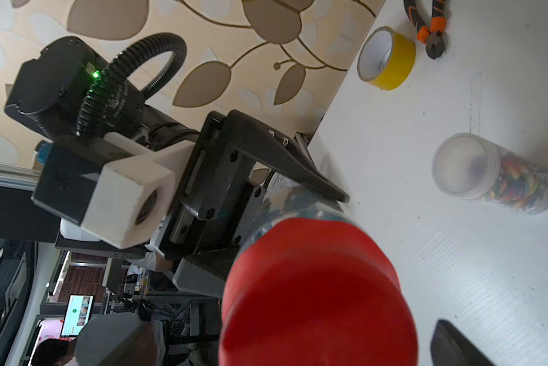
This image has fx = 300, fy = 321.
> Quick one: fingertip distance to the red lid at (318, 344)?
1.4cm
